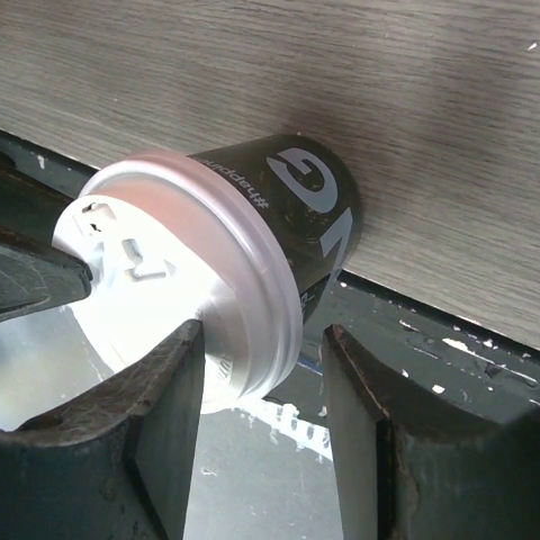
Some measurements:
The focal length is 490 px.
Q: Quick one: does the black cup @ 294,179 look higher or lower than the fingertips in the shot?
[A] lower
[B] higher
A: [B] higher
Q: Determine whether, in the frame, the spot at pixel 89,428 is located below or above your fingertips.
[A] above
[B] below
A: [B] below
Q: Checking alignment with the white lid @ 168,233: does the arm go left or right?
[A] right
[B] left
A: [B] left
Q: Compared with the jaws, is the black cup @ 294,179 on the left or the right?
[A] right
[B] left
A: [A] right
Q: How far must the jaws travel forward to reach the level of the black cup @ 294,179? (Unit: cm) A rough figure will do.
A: 5 centimetres
